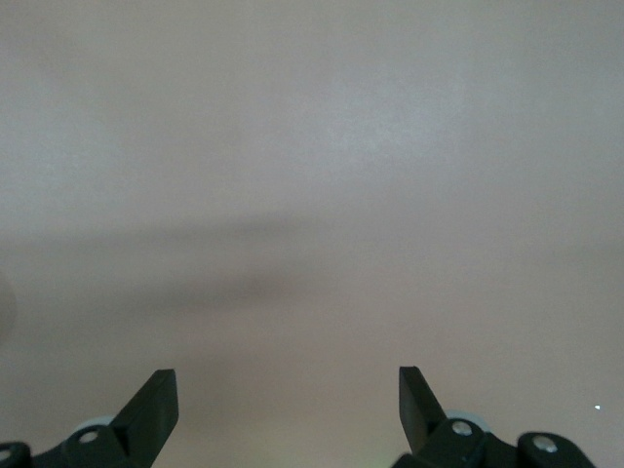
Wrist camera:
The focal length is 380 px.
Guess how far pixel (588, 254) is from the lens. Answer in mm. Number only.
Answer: 584
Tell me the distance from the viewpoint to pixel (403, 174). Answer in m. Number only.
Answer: 0.563
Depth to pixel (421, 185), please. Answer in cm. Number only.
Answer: 56.6
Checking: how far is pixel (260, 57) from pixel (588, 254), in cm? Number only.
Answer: 58.1
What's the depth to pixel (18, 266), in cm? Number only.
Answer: 59.0
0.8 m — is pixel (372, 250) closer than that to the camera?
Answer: yes
